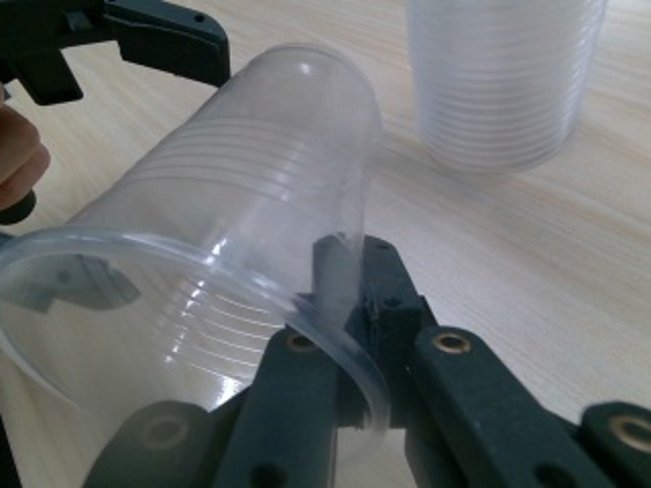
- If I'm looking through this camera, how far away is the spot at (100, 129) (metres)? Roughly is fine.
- The z-distance from the camera to the spot at (100, 129) is 0.31 metres.
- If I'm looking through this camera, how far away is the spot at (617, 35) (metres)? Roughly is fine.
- The z-distance from the camera to the spot at (617, 35) is 0.23 metres.
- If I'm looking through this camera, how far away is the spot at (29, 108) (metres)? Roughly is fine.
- The z-distance from the camera to the spot at (29, 108) is 0.35 metres.
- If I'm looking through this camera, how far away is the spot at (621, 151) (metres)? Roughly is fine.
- The z-distance from the camera to the spot at (621, 151) is 0.19 metres.
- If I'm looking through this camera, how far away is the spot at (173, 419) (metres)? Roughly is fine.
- The z-distance from the camera to the spot at (173, 419) is 0.06 metres.
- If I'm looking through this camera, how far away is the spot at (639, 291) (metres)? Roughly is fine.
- The z-distance from the camera to the spot at (639, 291) is 0.15 metres.
